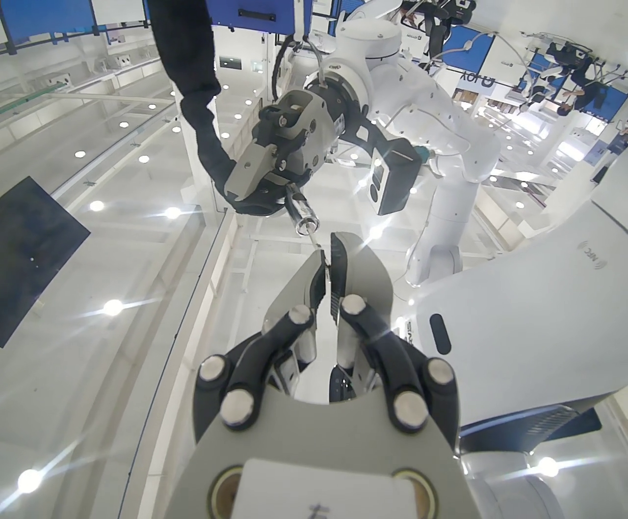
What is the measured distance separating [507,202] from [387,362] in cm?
553.4

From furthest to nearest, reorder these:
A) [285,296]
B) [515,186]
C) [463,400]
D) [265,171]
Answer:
[515,186] > [463,400] > [265,171] > [285,296]

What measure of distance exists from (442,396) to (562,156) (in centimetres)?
620.9

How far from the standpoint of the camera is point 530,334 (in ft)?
0.977

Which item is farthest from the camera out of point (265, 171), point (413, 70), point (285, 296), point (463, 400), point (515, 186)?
point (515, 186)

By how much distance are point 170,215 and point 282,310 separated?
5.061 meters

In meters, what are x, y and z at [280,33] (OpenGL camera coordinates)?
(-0.150, 0.932, -0.973)

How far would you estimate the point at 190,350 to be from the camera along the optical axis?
3363 mm

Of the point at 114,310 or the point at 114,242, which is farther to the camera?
the point at 114,242

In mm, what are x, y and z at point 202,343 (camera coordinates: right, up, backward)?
(-1727, -1455, -3548)

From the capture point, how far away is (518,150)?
4.578 m

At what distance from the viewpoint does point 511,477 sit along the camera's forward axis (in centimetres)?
30.5

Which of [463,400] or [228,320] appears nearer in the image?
[463,400]

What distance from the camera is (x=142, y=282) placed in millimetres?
3704

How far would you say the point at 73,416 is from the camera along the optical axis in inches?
112.06

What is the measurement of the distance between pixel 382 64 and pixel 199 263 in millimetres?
4359

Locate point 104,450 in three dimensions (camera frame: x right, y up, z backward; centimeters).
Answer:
(-282.0, -270.2, -277.5)

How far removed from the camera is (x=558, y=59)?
2.697m

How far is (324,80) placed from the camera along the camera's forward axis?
240 millimetres

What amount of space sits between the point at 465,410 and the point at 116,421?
176.89 inches

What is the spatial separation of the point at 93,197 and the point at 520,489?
6354mm

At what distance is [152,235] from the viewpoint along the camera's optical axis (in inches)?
161.43

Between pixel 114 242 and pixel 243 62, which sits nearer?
pixel 114 242
